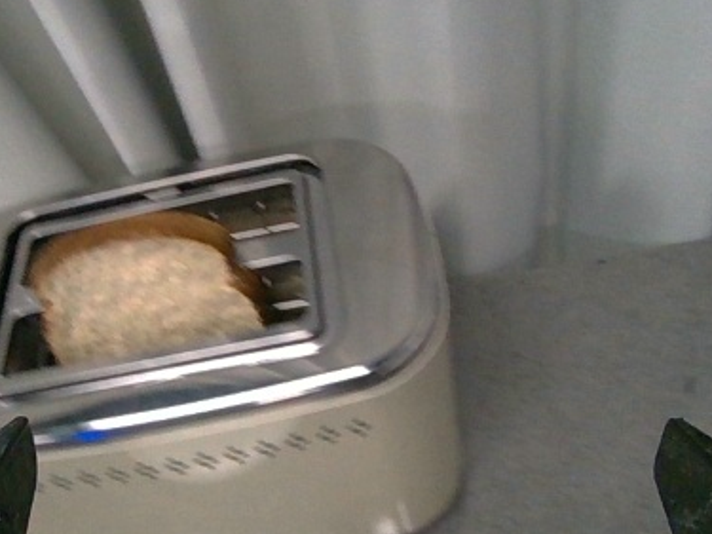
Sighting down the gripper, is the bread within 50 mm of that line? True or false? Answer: False.
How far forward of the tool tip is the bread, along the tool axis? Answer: 204 mm.
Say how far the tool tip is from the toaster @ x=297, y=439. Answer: 222 mm.
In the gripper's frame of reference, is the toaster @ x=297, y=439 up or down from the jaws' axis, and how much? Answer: 151 mm down.
